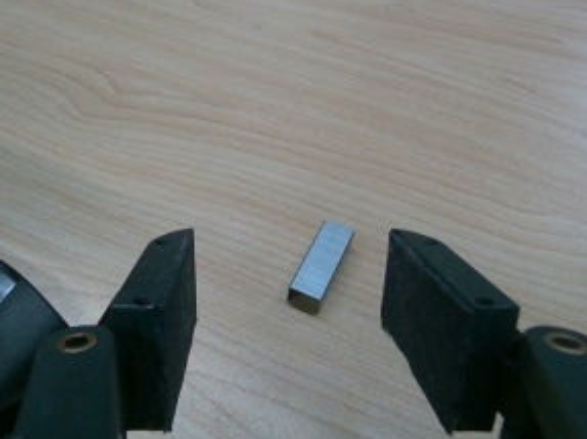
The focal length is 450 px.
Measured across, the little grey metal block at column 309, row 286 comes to 1.2 centimetres.
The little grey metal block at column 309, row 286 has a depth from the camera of 15.9 centimetres.
